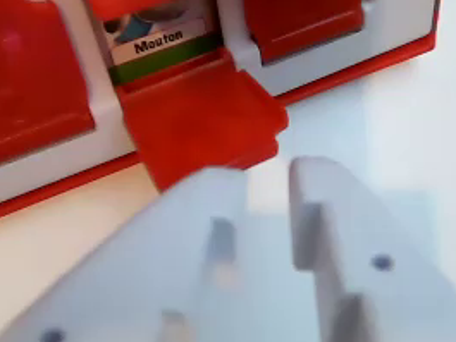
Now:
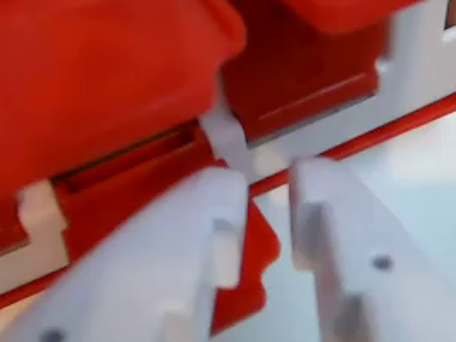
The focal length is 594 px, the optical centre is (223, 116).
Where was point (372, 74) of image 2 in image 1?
[359, 12]
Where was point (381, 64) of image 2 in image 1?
[366, 4]
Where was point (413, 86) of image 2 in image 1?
[392, 26]
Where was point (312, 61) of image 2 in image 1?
out of view
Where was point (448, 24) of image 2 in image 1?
out of view
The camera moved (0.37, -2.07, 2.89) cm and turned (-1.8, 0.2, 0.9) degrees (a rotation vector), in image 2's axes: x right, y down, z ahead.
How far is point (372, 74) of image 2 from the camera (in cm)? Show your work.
In image 1: (359, 12)
Lens distortion: small
With the camera's turn undone = (359, 12) rotated by (1.8, -0.2, -0.9) degrees = (356, -9)
Shift in y = -9 - 74 = -83 px
Pixels from centre = -9 - 116 = -125 px
Depth = (focal length * move down - pixels from centre * move ahead) / shift = (594 * (-2.07) - (-125) * 2.89) / (-83) = (-1229.58 - (-361.25)) / (-83) = -868.33 / (-83) = 10.5 cm
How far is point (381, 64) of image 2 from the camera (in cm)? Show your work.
In image 1: (366, 4)
Lens distortion: small
With the camera's turn undone = (366, 4) rotated by (1.8, -0.2, -0.9) degrees = (363, -18)
Shift in y = -18 - 64 = -82 px
Pixels from centre = -18 - 116 = -134 px
Depth = (focal length * move down - pixels from centre * move ahead) / shift = (594 * (-2.07) - (-134) * 2.89) / (-82) = (-1229.58 - (-387.26)) / (-82) = -842.32 / (-82) = 10.3 cm
